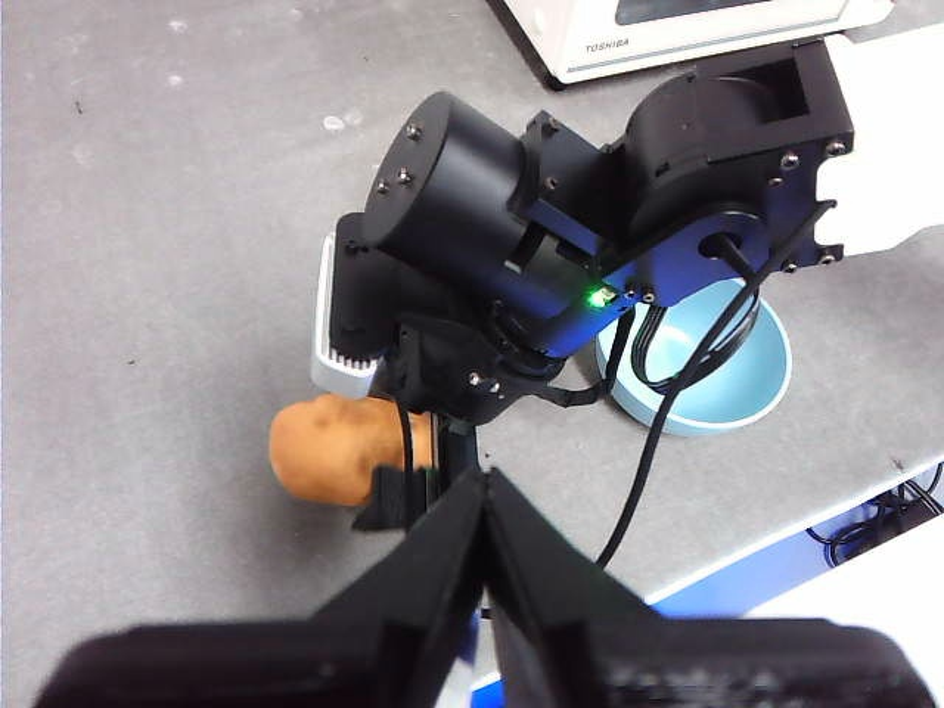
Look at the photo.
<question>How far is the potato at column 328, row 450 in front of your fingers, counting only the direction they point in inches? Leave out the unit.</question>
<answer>8.0</answer>
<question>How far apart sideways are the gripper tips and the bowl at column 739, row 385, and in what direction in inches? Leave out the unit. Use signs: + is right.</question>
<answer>+6.3</answer>
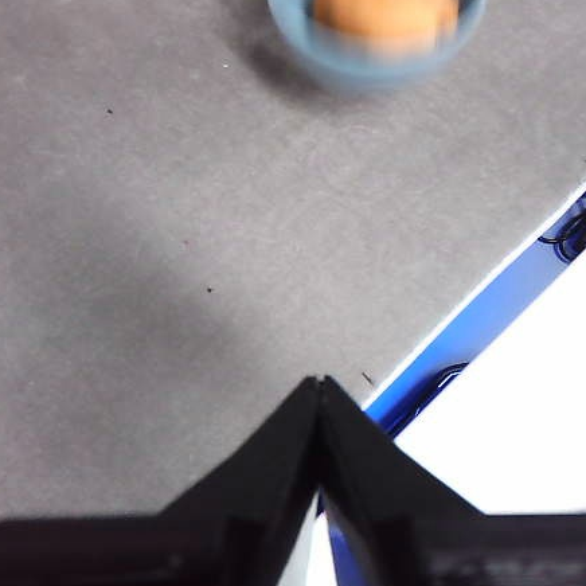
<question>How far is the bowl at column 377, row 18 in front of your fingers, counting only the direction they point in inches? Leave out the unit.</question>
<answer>11.7</answer>
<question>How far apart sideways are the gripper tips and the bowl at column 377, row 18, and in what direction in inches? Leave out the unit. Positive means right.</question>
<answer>+1.4</answer>
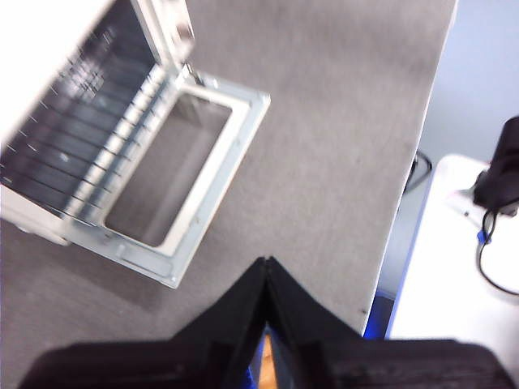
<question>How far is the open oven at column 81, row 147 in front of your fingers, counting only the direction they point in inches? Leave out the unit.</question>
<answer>13.3</answer>
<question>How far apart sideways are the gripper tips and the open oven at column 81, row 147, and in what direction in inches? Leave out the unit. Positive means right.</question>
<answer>-8.9</answer>
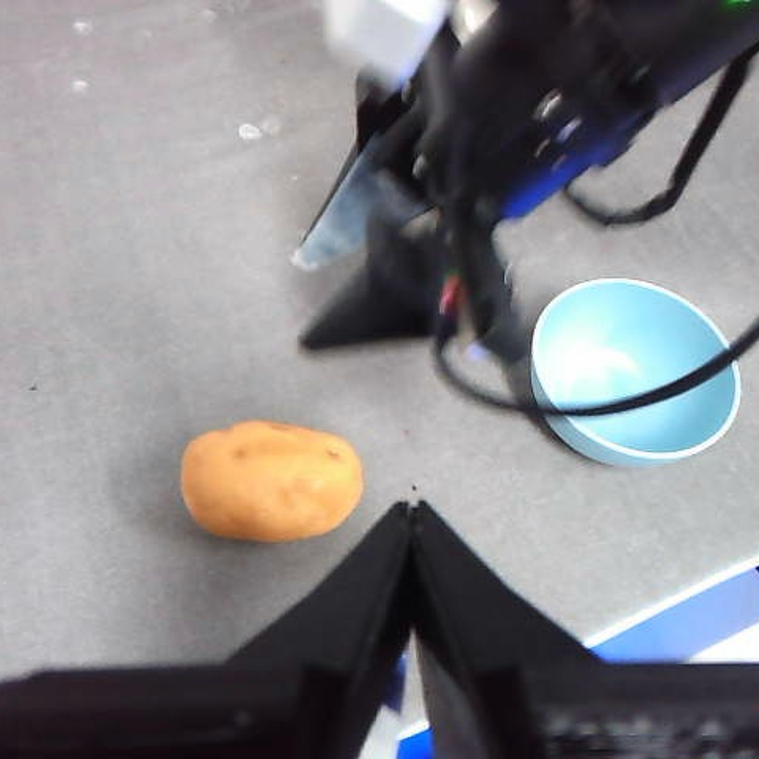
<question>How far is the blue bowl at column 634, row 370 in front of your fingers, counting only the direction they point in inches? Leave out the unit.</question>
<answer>13.0</answer>
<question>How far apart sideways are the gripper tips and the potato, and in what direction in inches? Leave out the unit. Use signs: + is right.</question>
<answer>-2.6</answer>
